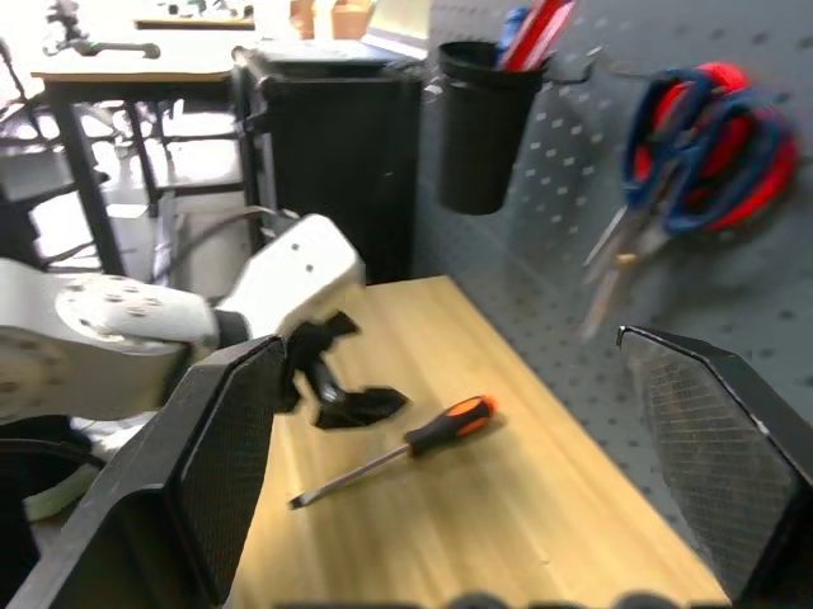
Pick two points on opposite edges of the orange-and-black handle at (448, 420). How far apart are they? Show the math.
Real span ≈ 2.3 cm
Endpoints: (443, 411), (458, 437)
Span in pixels = √((458 − 443)² + (437 − 411)²) = 30 px
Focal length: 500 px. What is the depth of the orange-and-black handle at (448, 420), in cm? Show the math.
Depth = focal length × real span ÷ span in pixels = 500 × 2.3 ÷ 30 = 38.3 cm
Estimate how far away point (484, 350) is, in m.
0.50
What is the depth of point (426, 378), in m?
0.47
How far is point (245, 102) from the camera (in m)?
0.83
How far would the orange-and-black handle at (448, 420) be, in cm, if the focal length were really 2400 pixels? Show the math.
Depth = focal length × real span ÷ span in pixels = 2400 × 2.3 ÷ 30 = 184.0 cm
